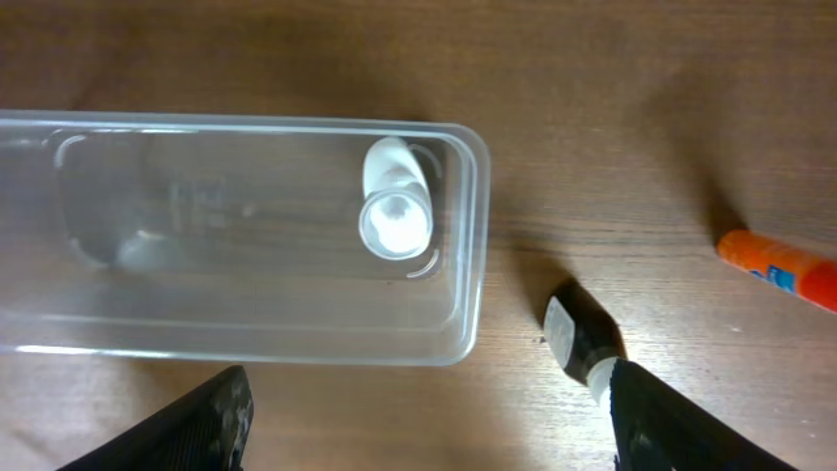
<question>From the viewpoint of someone standing in front of the camera but facing away from the lens, on which side, left or right, does the bottle @ (396, 213) sit relative to the orange tube @ (782, 267)?</question>
<answer>Left.</answer>
<question>Slicing the image top to bottom at a point between the bottle @ (396, 213) and the orange tube @ (782, 267), would the bottle @ (396, 213) be in the left or right half?</question>
<answer>Left.</answer>
